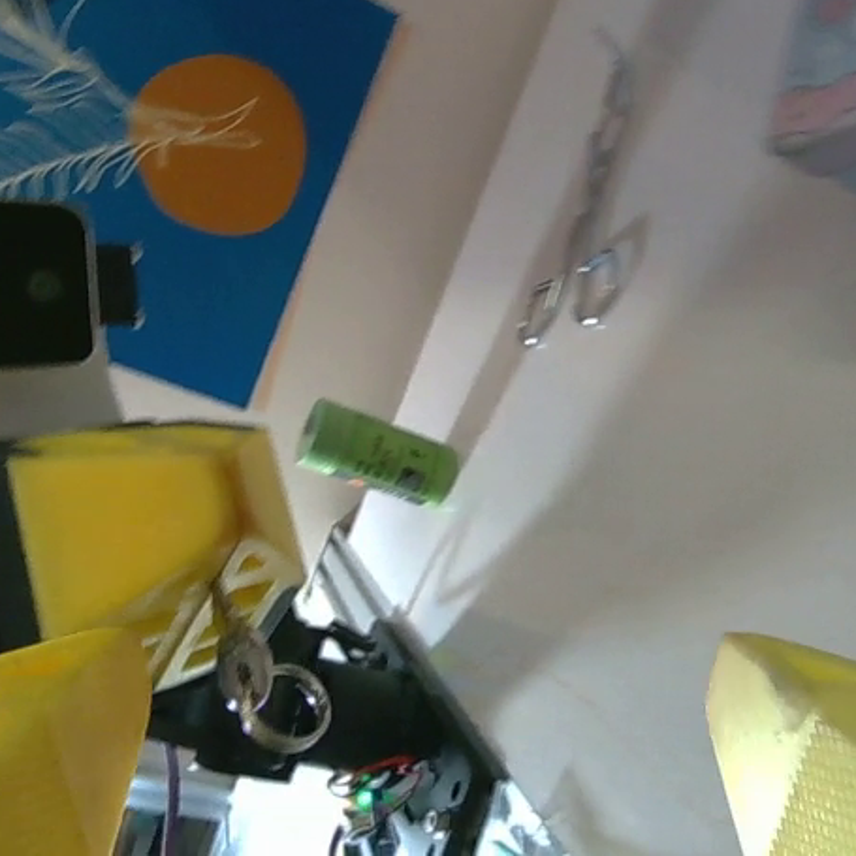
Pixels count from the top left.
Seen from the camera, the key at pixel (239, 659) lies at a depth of 12.5 cm.
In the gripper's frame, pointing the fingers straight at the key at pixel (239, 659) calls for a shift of 3.2 cm to the left and 2.3 cm down.
